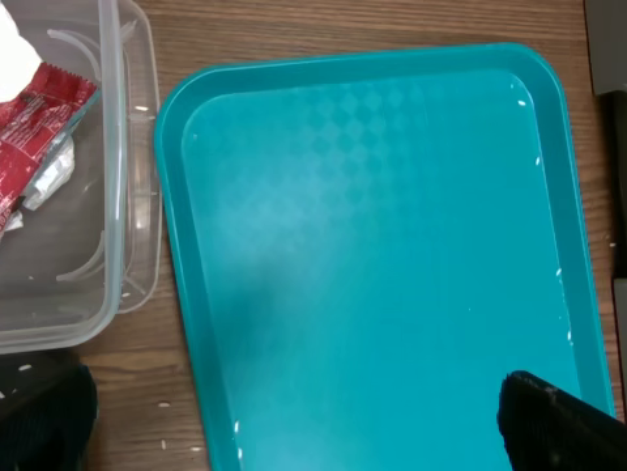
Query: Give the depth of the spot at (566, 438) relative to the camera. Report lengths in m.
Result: About 0.074 meters.
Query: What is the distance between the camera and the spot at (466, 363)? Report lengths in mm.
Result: About 314 millimeters.
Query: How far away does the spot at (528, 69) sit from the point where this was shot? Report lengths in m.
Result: About 0.328 meters.
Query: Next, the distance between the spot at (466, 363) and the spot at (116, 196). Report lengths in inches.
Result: About 10.5 inches.
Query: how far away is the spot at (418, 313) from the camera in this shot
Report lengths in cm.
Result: About 30.4 centimeters.
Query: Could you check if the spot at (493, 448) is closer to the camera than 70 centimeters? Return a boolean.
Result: True
